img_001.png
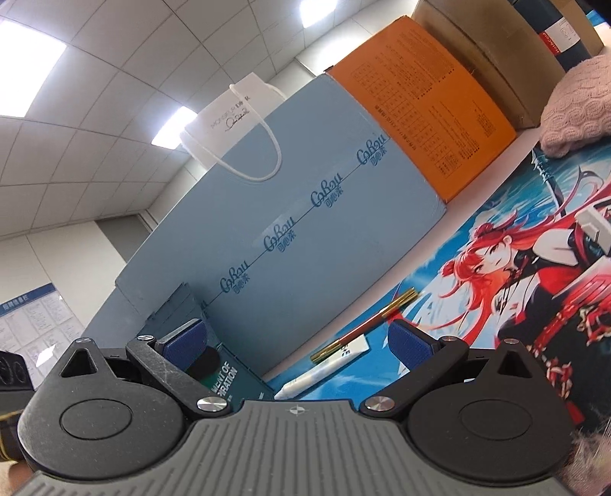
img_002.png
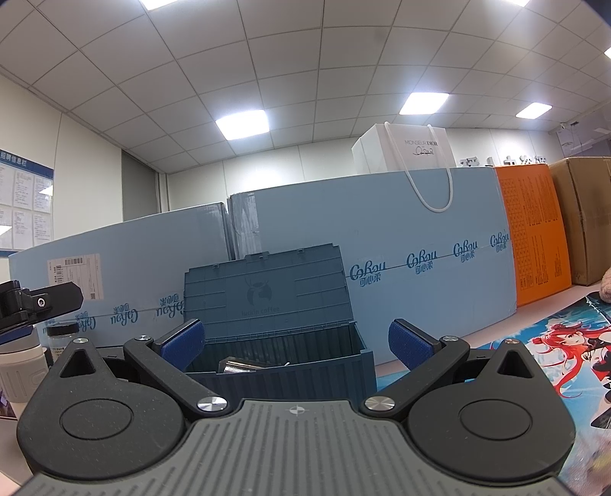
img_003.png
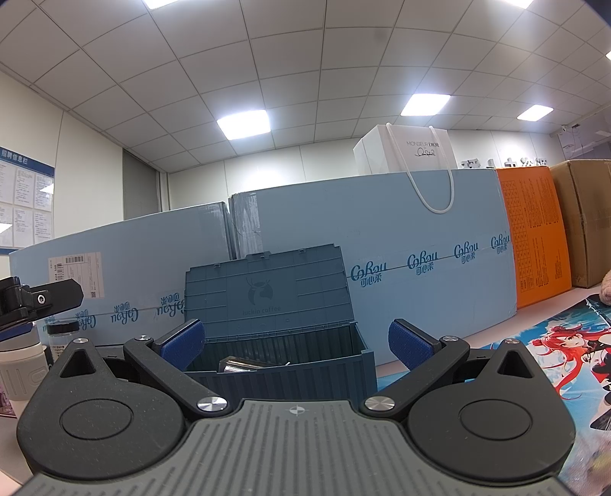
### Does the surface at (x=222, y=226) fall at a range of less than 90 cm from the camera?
yes

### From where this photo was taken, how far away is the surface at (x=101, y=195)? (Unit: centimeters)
approx. 248.1 cm

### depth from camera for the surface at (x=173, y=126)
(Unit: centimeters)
approx. 282.7 cm

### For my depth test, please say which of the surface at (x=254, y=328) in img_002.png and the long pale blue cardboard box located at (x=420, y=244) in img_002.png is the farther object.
the long pale blue cardboard box located at (x=420, y=244) in img_002.png

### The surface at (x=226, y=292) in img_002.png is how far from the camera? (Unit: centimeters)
approx. 33.9 cm

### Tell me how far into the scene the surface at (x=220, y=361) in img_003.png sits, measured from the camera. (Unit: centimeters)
approx. 29.3 cm

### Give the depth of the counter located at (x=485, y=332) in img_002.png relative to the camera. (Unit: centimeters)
approx. 37.6 cm

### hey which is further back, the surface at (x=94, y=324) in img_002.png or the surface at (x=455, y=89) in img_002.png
the surface at (x=455, y=89) in img_002.png

